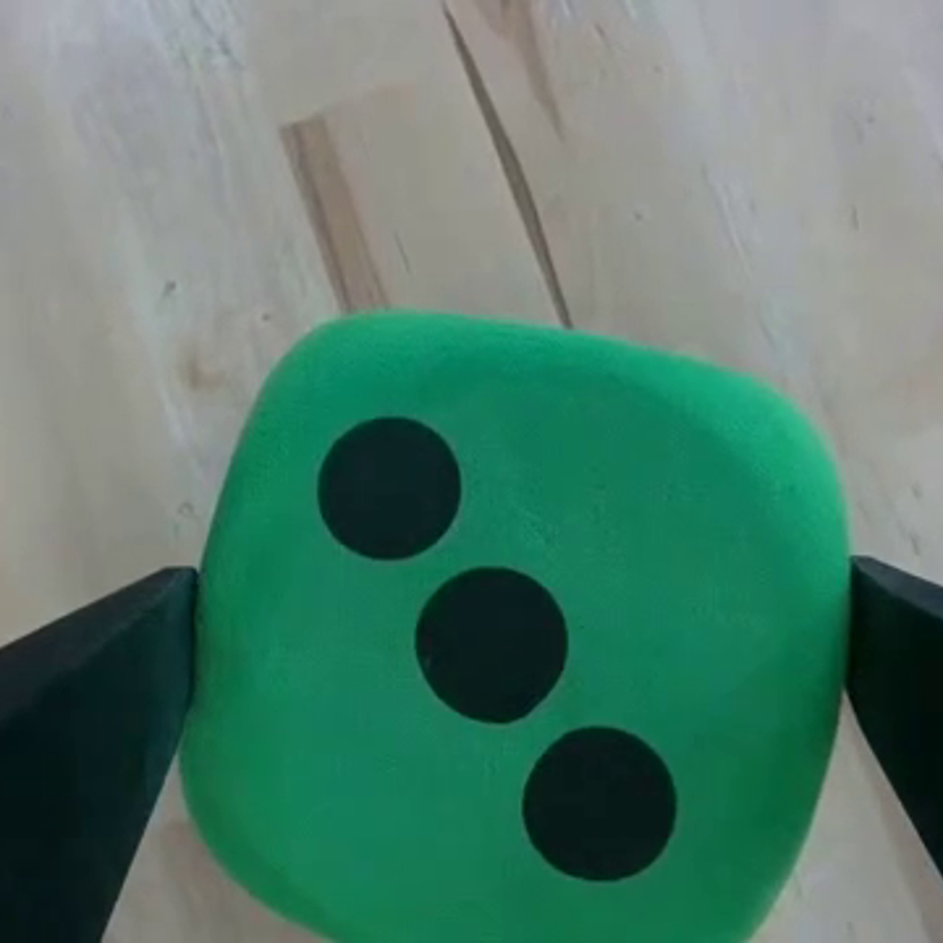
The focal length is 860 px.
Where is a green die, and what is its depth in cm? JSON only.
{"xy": [512, 629], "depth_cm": 9.9}
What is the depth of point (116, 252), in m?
0.190
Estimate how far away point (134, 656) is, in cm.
8.8
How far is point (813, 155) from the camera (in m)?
0.181
